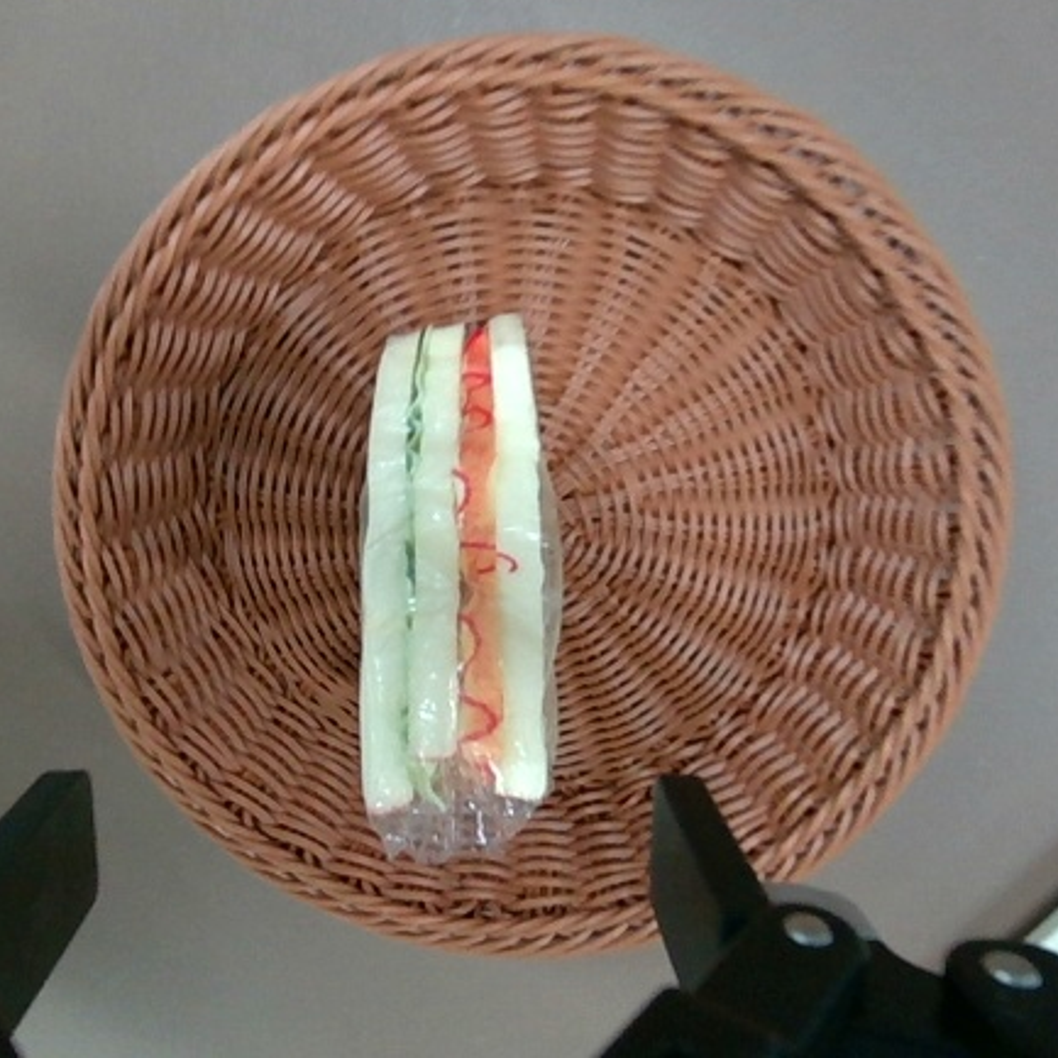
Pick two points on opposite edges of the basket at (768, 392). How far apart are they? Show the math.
Real size ≈ 29.7 cm
Opposite edges: (91, 673), (969, 310)
Apparent size = √((969 - 91)² + (673 - 310)²) = 950 px
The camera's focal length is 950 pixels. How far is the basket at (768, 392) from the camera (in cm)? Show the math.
Distance from the camera = focal length · real size / apparent size = 950 · 29.7 / 950 = 29.7 cm
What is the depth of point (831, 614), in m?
0.331
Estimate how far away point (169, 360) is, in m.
0.312
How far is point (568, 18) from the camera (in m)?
0.313
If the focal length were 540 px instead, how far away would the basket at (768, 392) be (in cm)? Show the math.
Distance from the camera = focal length · real size / apparent size = 540 · 29.7 / 950 = 16.9 cm
